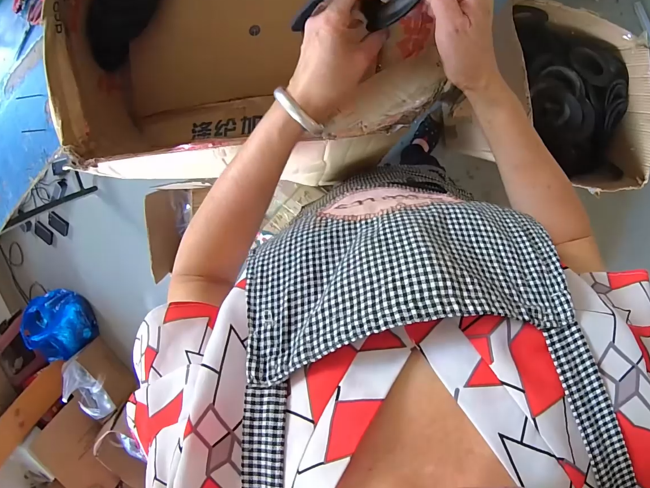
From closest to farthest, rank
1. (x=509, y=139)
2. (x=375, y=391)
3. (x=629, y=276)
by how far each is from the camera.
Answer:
(x=375, y=391) → (x=629, y=276) → (x=509, y=139)

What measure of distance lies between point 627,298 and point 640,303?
12 millimetres

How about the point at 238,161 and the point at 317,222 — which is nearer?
the point at 317,222

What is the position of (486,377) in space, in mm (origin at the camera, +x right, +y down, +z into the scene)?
(83, 70, 160)

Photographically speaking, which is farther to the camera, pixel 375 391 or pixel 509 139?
pixel 509 139

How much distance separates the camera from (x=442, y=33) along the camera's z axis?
0.222 meters

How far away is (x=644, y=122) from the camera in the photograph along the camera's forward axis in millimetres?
514

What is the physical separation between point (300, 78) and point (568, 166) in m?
0.689

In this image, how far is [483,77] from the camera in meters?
0.238

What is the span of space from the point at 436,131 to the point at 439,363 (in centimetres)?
113.4

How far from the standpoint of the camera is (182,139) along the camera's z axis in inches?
21.87

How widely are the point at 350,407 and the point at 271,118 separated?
236 millimetres

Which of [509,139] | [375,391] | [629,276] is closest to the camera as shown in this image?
[375,391]

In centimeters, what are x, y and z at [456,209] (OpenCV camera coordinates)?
(8.8, -2.4, 22.5)

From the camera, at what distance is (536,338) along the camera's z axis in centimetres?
16.0

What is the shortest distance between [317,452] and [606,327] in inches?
6.97

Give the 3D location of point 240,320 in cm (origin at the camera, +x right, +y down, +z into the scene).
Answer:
(-5.3, 4.5, 20.8)

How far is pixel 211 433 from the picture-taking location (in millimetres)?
163

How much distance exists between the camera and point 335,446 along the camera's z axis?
5.83 inches

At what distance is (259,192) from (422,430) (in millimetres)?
235

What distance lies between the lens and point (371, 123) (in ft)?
1.266

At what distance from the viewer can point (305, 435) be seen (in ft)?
0.520
